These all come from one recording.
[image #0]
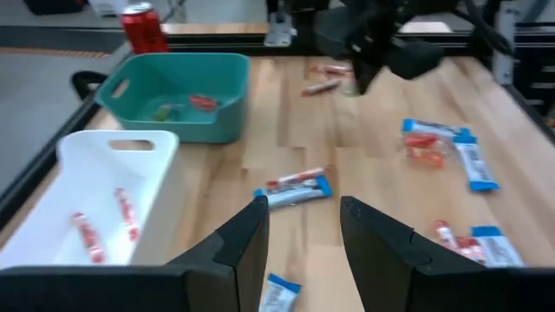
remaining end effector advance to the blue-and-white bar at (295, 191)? ~21.5 cm.
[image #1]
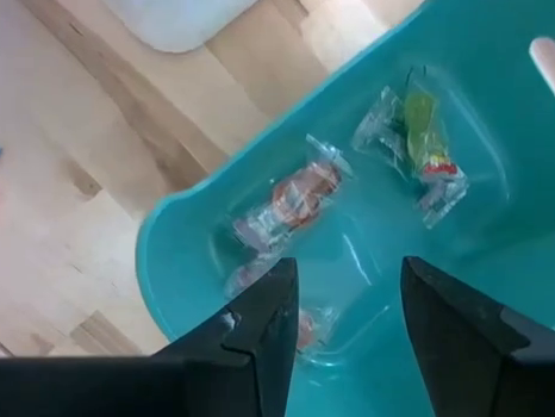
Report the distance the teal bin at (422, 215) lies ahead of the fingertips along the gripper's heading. ~11.9 cm.
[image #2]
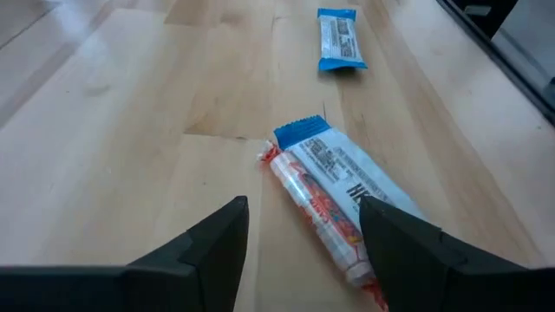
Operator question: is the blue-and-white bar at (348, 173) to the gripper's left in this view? No.
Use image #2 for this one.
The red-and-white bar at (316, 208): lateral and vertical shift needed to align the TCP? Right 0.5 cm, down 0.3 cm.
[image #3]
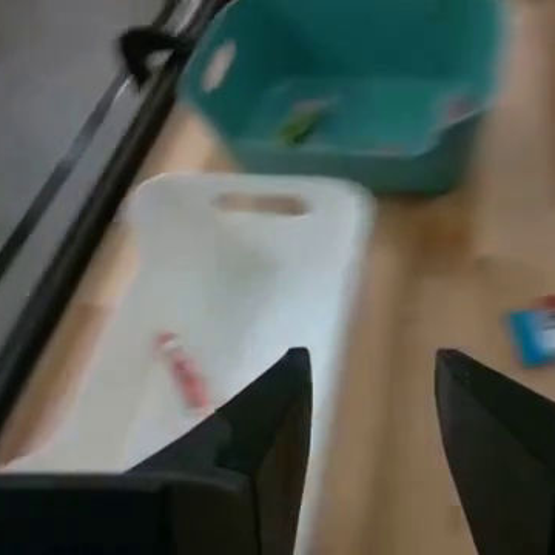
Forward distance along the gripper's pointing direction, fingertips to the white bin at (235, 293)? ~20.7 cm.
